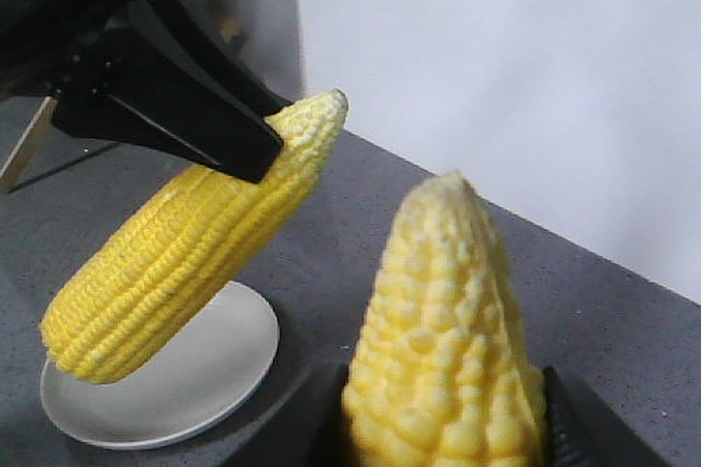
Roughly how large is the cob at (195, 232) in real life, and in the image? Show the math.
Physical size: about 17.0 cm
Edge pixels: (60, 368), (337, 91)
Apparent size = sqrt((337 - 60)^2 + (368 - 91)^2) = 392 px
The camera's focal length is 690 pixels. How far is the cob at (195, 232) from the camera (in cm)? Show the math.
Distance = focal length * physical size / apparent size = 690 * 17.0 / 392 = 29.9 cm
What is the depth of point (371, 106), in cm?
94.5
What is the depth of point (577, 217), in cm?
77.5
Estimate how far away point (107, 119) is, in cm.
26.4
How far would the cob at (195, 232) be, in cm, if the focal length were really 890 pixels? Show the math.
Distance = focal length * physical size / apparent size = 890 * 17.0 / 392 = 38.6 cm
